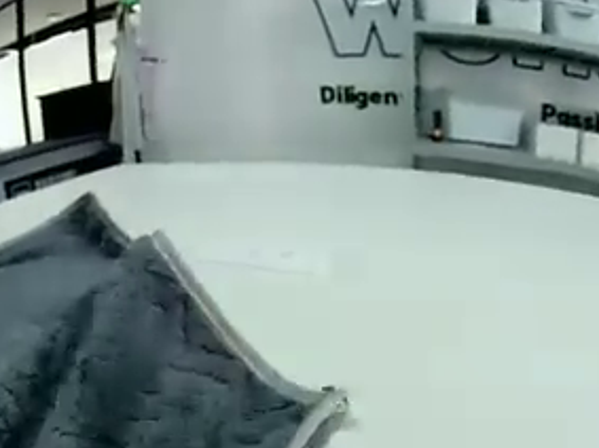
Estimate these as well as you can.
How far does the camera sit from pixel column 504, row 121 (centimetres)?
The camera is 207.2 centimetres from pixel column 504, row 121.
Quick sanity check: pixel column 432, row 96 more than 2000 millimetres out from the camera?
yes
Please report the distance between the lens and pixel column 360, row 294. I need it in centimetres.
32.8 centimetres from the camera.
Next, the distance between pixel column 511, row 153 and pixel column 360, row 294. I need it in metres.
Roughly 1.932 metres.
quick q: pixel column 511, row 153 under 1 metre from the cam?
no
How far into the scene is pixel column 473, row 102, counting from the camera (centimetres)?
It's roughly 208.8 centimetres from the lens.
